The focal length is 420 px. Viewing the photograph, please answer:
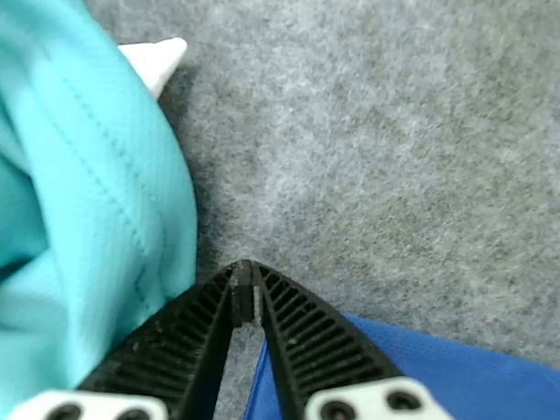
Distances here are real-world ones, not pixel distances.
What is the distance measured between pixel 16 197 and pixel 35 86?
2.5 centimetres

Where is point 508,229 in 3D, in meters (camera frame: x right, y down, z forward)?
(0.071, 0.006, 0.132)

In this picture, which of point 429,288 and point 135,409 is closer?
point 135,409

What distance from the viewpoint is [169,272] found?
0.107 metres

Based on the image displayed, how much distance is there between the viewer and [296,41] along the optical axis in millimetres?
116

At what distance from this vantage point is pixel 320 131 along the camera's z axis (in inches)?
4.76

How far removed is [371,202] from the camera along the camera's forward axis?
0.127 m

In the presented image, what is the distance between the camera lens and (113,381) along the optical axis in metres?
0.079

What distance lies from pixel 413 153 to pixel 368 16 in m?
0.041

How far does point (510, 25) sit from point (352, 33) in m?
0.045

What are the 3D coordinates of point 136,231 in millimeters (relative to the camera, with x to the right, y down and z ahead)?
(-31, 5, 90)

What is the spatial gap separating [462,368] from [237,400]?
2.93 inches

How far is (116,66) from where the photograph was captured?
0.090m

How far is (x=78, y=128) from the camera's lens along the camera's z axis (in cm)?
8.8

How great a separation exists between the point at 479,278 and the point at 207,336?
3.56 inches

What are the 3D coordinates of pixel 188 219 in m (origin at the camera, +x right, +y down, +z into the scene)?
(-0.023, 0.002, 0.103)

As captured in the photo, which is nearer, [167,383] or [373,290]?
[167,383]

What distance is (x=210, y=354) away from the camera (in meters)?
0.091

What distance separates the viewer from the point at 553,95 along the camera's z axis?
12.4 cm

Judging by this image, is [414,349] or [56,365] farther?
[414,349]

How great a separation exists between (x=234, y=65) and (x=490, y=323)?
0.376 feet
